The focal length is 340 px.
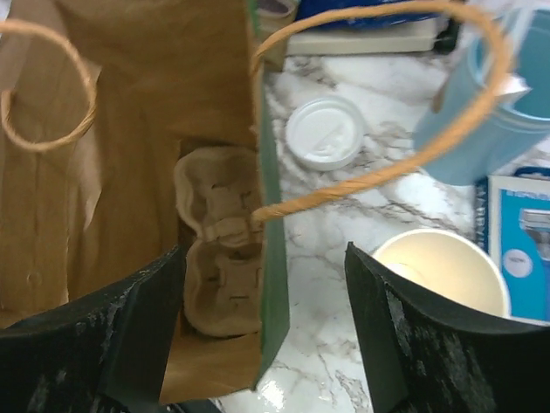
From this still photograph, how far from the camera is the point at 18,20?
6.93 inches

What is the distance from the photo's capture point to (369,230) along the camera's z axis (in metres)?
0.400

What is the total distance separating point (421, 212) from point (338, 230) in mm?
100

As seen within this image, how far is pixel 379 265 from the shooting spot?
118mm

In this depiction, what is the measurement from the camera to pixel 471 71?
0.271m

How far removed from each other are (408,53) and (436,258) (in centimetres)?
31.7

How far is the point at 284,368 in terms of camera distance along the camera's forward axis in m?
0.371

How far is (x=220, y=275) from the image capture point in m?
0.379

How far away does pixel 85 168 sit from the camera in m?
0.227

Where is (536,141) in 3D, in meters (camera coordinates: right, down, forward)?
(0.226, -0.056, 0.290)

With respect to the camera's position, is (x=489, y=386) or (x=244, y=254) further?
(x=244, y=254)

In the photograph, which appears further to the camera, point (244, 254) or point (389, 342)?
point (244, 254)

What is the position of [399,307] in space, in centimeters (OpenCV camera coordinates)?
(3.0, 2.5, 8.3)

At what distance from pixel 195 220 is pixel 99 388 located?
299 millimetres

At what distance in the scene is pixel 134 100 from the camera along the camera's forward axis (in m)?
0.287

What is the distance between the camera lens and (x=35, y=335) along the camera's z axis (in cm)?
5.7

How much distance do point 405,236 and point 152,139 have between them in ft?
0.806

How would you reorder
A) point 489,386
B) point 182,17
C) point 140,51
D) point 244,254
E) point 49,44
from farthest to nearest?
point 244,254, point 140,51, point 182,17, point 49,44, point 489,386

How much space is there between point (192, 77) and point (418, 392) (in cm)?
27.4

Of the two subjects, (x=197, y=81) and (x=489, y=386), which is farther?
(x=197, y=81)

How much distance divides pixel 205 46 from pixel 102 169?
0.114m

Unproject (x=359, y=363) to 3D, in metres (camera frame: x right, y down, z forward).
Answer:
(0.091, 0.169, 0.365)

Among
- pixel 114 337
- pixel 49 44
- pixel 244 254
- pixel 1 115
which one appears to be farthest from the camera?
pixel 244 254
